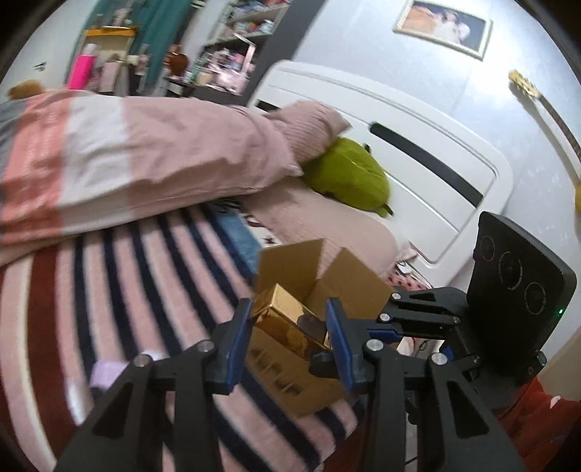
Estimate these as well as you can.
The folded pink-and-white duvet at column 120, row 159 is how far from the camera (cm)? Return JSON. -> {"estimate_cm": 32.4}
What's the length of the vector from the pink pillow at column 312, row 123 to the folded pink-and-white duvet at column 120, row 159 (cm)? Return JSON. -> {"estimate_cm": 51.5}
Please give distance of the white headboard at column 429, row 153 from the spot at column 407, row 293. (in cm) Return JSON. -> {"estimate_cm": 75.0}
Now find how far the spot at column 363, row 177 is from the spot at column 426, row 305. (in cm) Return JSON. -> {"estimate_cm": 61.5}
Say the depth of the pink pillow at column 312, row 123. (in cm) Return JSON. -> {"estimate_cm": 58.2}
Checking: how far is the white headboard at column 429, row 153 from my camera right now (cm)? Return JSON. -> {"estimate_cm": 65.2}
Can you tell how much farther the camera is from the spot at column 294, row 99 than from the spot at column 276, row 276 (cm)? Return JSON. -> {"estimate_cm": 75.0}
